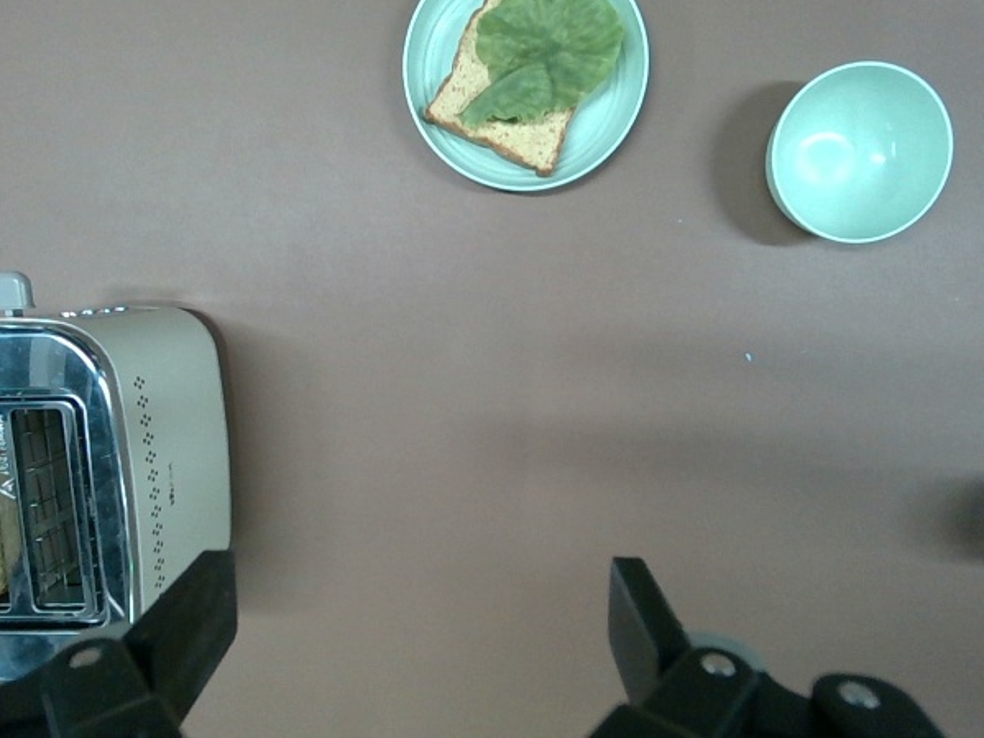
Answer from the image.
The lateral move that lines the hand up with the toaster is 22.6 cm to the left.
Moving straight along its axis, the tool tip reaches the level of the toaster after 24.1 cm.
